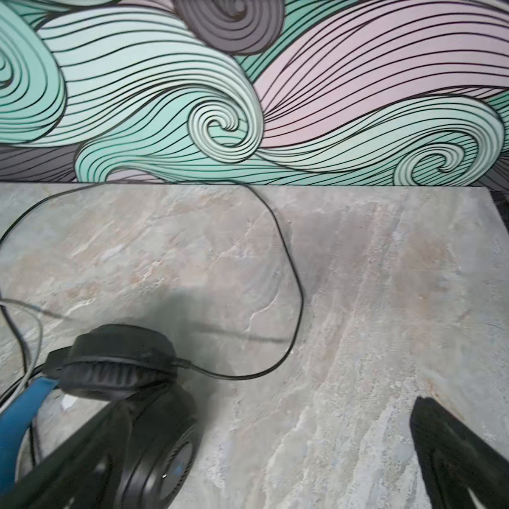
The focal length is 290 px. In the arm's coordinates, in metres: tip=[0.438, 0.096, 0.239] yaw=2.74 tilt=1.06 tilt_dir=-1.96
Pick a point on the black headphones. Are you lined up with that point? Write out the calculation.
Black headphones: at (124, 366)
Spot straight below the gripper: (270, 442)
Offset right in the picture ≈ -0.125 m
Offset up in the picture ≈ 0.049 m
Picture right, in the arm's axes = (cos(yaw), sin(yaw)) = (cos(2.74), sin(2.74)) = (-0.920, 0.391)
Picture up, in the arm's axes = (-sin(yaw), cos(yaw)) = (-0.391, -0.920)
Move = offset right × picture right + offset up × picture up = -0.125 × (-0.920, 0.391) + 0.049 × (-0.391, -0.920) = (0.096, -0.094) m
Target = tip + move = (0.438, 0.096) + (0.096, -0.094) = (0.534, 0.002) m
Distance to move = √(0.096² + (-0.094)²) = 0.134 m
Lined up (within 0.02 m)? 0.134 ≥ 0.02, so no
